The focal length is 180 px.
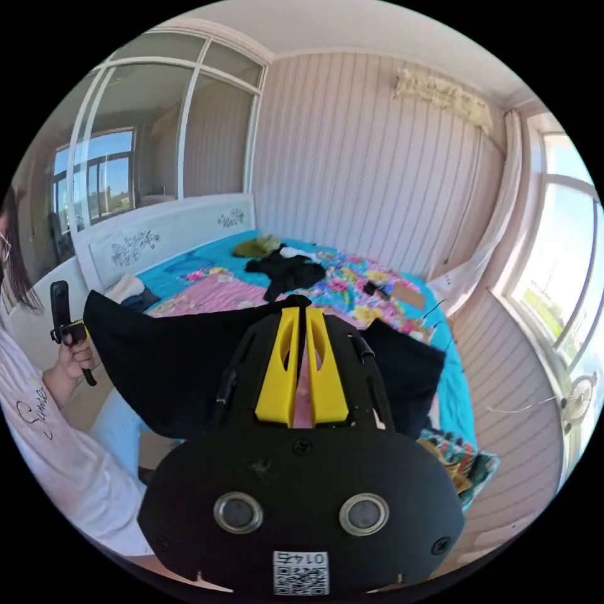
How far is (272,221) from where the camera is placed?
2059mm

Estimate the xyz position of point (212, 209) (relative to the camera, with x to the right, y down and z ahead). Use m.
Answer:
(-0.921, -1.009, 1.494)

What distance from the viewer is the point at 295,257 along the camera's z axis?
5.087ft

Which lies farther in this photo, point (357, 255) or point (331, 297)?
point (357, 255)

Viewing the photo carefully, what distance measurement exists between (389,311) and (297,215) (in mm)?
1505

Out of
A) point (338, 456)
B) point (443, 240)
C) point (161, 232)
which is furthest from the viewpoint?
point (443, 240)

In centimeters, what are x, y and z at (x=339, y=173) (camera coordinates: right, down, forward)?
(37.3, -138.4, 148.9)

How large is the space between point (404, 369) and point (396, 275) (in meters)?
1.500

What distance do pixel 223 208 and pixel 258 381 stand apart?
6.799 ft

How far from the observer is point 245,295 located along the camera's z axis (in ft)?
3.593

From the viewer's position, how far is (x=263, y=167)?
5.425 feet

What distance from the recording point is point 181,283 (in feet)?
3.647

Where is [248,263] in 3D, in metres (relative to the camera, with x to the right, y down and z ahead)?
(-0.442, -0.370, 1.372)

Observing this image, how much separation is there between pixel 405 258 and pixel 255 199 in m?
1.944

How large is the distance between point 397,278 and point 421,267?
15.96 inches

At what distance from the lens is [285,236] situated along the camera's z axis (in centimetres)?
210.9

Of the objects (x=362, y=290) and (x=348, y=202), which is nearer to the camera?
(x=362, y=290)

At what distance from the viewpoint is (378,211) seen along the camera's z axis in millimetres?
1571

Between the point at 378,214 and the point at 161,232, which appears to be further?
the point at 378,214

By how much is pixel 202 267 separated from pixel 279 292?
731 millimetres

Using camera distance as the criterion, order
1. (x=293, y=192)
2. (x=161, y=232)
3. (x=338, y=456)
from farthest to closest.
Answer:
(x=293, y=192) → (x=161, y=232) → (x=338, y=456)

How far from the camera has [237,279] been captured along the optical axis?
122.4 centimetres

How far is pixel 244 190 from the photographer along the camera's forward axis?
1.815 meters
